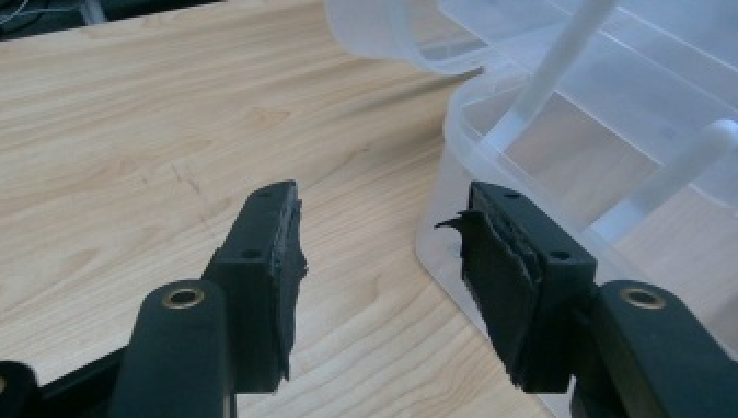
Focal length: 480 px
closer to viewer the point at <598, 342> vs the point at <581, 239> = the point at <598, 342>
3D dist the point at <598, 342> to the point at <581, 239> = 117mm
camera-to-point at <388, 405> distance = 228mm
true distance the point at <633, 184> to the point at <325, 230> = 241mm
estimated depth of the point at <616, 189> = 361mm
